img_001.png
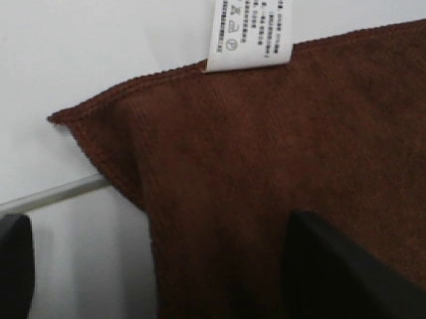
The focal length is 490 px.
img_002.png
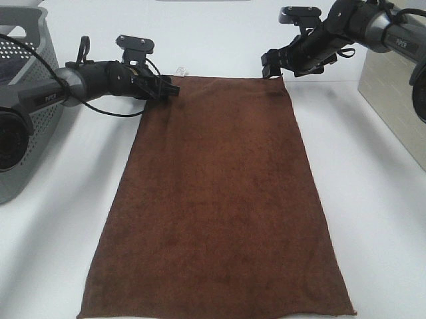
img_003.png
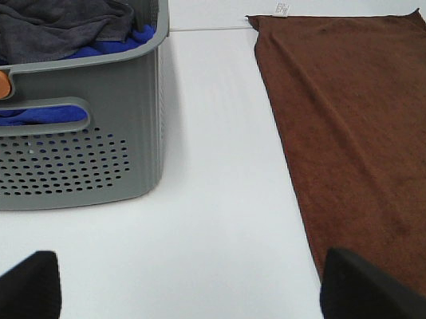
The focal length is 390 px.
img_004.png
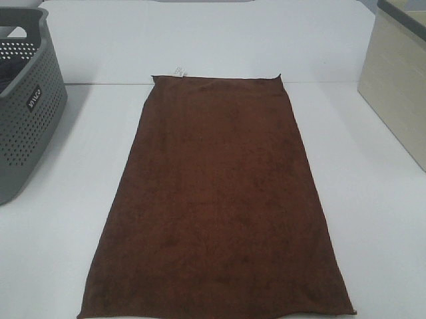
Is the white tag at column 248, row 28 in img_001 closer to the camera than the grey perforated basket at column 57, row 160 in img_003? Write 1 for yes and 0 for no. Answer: 1
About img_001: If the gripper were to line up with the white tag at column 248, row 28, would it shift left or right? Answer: right
